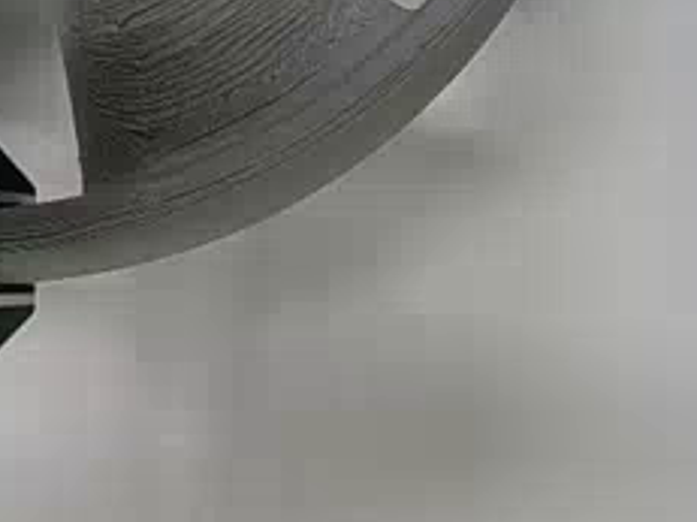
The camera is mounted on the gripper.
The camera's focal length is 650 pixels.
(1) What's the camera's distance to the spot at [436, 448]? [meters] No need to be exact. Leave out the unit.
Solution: 0.25
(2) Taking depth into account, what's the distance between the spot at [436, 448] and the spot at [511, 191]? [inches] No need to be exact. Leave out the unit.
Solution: 4
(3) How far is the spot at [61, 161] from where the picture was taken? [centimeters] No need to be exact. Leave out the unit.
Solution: 22
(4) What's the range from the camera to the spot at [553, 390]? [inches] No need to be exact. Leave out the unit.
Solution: 10
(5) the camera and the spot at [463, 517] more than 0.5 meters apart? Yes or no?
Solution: no
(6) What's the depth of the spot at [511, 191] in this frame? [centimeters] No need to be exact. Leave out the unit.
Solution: 26
